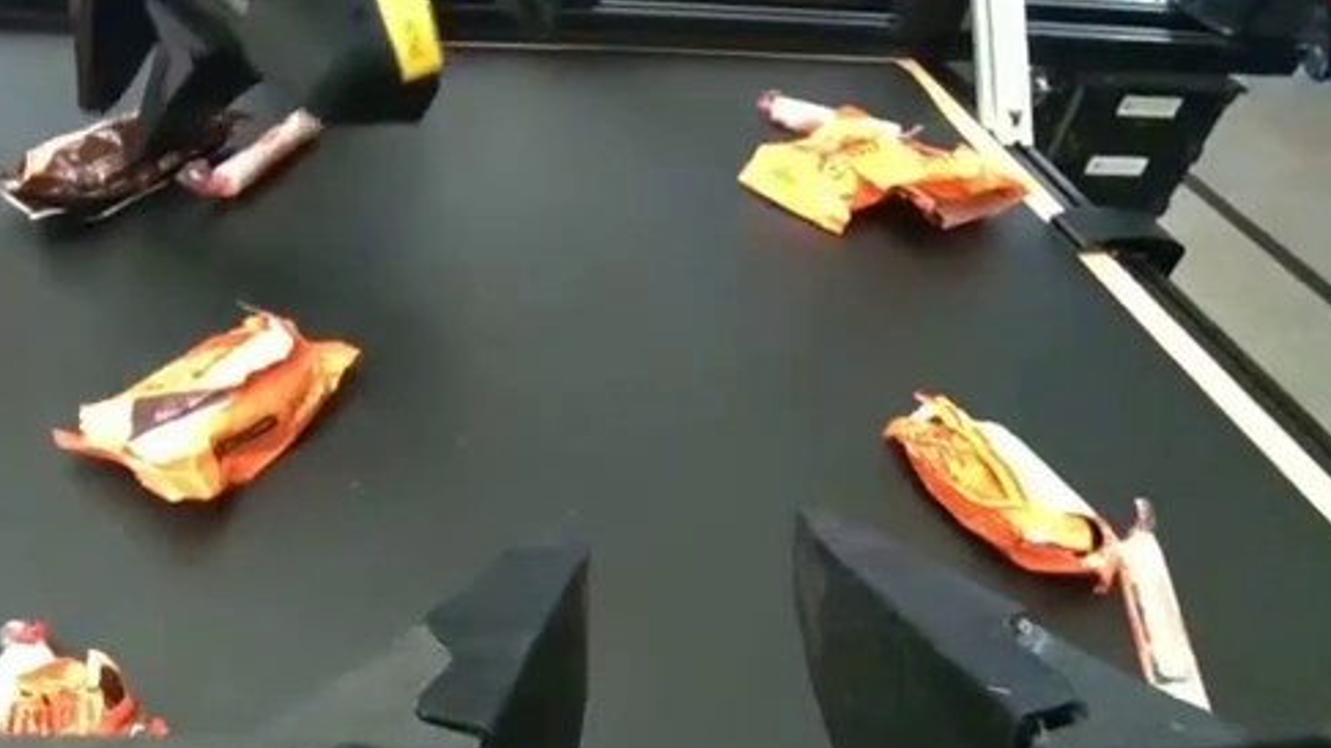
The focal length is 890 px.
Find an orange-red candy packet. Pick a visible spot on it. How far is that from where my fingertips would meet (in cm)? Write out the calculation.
Where the fingertips would meet: at (694, 566), depth ≈ 11.0 cm
Orange-red candy packet: at (201, 426), depth ≈ 23.6 cm
Ahead = object depth − fingertip depth = 23.6 − 11.0 = 12.6 cm
Right of the fingertips ≈ -11.9 cm
Down from the fingertips ≈ -1.5 cm
Distance = √(ahead² + right² + down²) = √(12.6² + (-11.9)² + (-1.5)²) = 17.4 cm
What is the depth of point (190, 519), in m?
0.237
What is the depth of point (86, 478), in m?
0.243
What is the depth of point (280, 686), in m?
0.206
